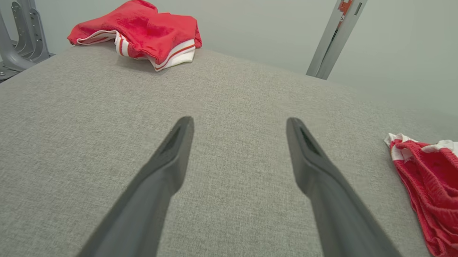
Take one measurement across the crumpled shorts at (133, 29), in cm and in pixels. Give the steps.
Physical size ≈ 18.6 cm
Endpoints: (95, 18), (195, 49)
Apparent size = √((195 − 95)² + (49 − 18)²) = 105 px
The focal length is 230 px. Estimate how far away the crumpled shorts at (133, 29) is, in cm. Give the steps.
Distance from the camera = focal length × physical size ÷ apparent size = 230 × 18.6 ÷ 105 = 40.7 cm
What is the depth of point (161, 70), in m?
0.346
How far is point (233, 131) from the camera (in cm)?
26.7
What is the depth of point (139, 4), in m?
0.462
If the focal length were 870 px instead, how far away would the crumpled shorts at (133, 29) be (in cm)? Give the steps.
Distance from the camera = focal length × physical size ÷ apparent size = 870 × 18.6 ÷ 105 = 154.1 cm
